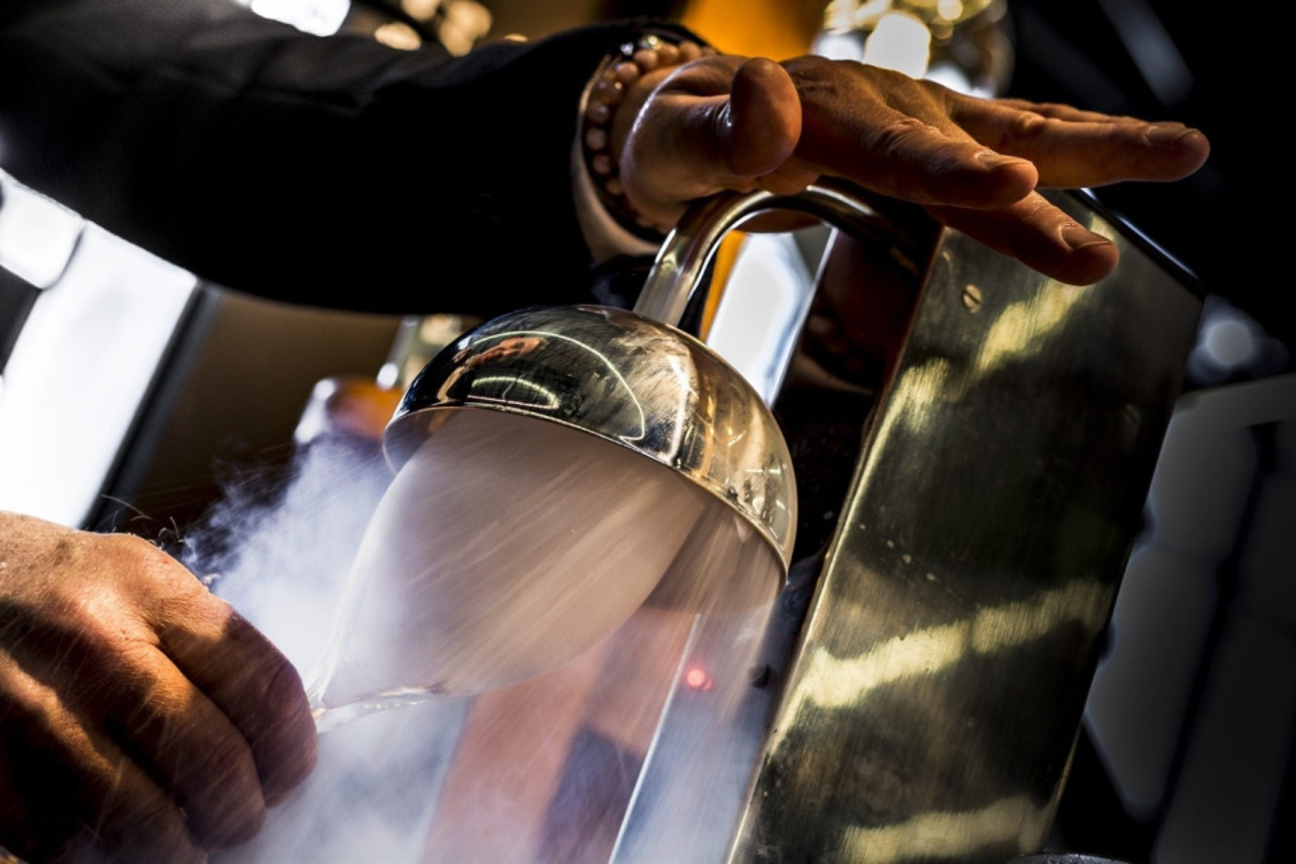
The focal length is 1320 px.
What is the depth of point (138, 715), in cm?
32.8
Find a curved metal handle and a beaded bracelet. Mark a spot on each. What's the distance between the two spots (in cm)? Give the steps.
Curved metal handle: at (726, 218), depth ≈ 38.1 cm
Beaded bracelet: at (605, 114), depth ≈ 47.2 cm
Gap across the image ≈ 6.4 cm
Depth gap = 47.2 - 38.1 = 9.1 cm
Total distance = √(gap across the image² + depth gap²) = √(6.4² + 9.1²) = 11.1 cm
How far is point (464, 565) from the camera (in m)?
0.331
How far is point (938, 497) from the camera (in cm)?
43.5
